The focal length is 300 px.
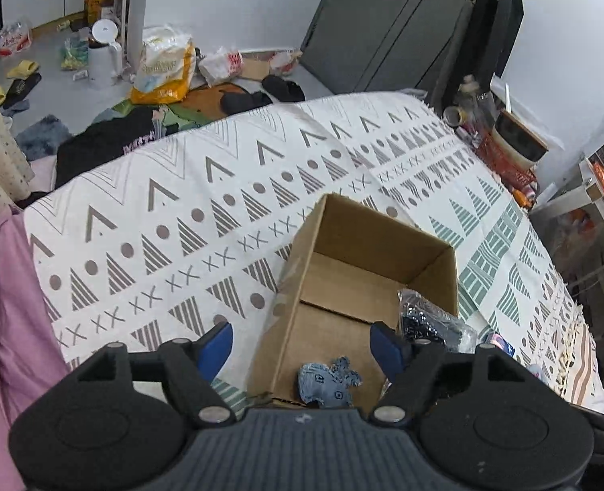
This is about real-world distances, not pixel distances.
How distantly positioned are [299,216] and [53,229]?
1.001 feet

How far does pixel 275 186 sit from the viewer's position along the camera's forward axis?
38.6cm

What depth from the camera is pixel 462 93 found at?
2.294ft

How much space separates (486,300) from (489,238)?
0.157 m

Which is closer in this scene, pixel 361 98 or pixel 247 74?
pixel 361 98

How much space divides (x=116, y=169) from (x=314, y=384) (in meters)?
0.335

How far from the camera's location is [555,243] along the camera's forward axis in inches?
30.31

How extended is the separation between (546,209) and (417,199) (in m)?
0.537

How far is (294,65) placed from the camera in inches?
53.29

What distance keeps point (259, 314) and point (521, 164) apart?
713mm

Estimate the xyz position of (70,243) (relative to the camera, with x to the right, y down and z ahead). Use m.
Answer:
(-0.253, -0.004, 0.256)

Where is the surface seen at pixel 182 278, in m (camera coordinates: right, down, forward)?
(-0.124, 0.034, 0.292)

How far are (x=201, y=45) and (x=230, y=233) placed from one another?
1.176 metres

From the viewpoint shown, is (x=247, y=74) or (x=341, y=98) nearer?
(x=341, y=98)

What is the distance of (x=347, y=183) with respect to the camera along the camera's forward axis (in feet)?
1.380

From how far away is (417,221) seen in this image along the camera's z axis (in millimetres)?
443

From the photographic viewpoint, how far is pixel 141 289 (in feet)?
0.894

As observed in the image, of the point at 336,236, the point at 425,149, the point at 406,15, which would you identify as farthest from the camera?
the point at 406,15

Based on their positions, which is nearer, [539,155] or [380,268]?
[380,268]

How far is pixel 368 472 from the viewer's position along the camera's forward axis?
0.041 metres

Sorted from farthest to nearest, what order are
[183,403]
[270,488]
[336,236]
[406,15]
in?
1. [406,15]
2. [336,236]
3. [183,403]
4. [270,488]

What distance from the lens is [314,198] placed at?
1.298 feet

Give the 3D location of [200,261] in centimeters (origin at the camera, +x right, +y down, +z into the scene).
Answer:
(-10.9, 1.6, 30.8)
